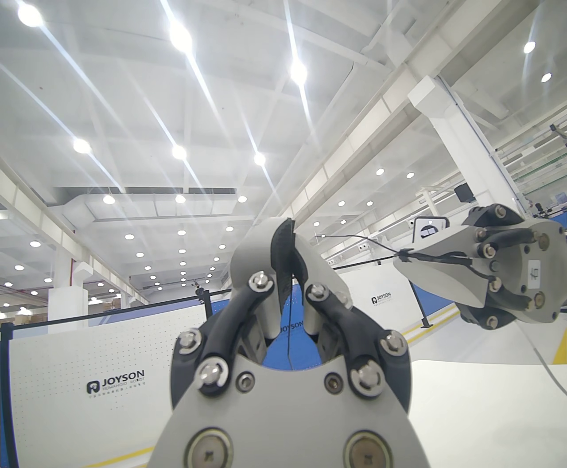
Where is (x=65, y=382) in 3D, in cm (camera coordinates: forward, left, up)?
(116.1, 135.2, -90.7)

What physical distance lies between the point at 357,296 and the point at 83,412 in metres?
2.314

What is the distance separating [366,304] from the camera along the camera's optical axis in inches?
90.60

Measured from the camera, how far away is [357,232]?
689.4cm

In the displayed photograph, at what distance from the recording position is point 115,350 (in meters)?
1.307

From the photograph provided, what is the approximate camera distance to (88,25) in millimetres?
1954

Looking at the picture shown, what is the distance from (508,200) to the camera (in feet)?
6.554

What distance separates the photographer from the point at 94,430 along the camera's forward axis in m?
1.161

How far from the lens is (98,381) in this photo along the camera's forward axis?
48.41 inches

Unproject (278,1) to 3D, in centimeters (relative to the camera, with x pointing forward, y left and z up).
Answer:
(216.3, 9.7, 257.3)

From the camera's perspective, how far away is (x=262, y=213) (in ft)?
20.156

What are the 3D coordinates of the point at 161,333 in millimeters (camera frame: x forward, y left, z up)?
(1417, 859, -681)

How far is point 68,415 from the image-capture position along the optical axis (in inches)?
44.16
